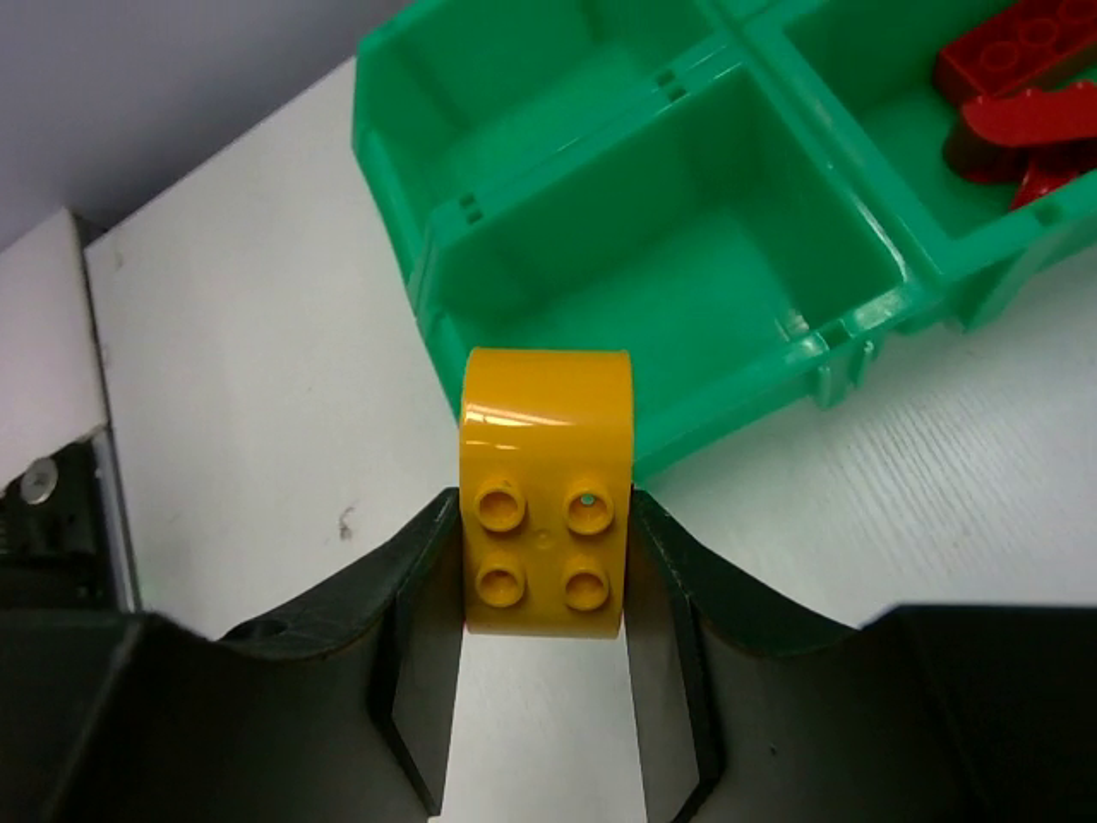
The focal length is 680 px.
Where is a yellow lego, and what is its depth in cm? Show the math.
Pixel: (545, 415)
Opposite edges: (540, 633), (548, 352)
Span in the image = √((548 − 540)² + (633 − 352)²) = 281 px
Real span ≈ 5.5 cm
Depth = focal length × real span ÷ span in the image = 680 × 5.5 ÷ 281 = 13.3 cm
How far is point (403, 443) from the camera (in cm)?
34.2
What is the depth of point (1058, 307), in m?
0.256
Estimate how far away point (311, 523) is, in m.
0.349
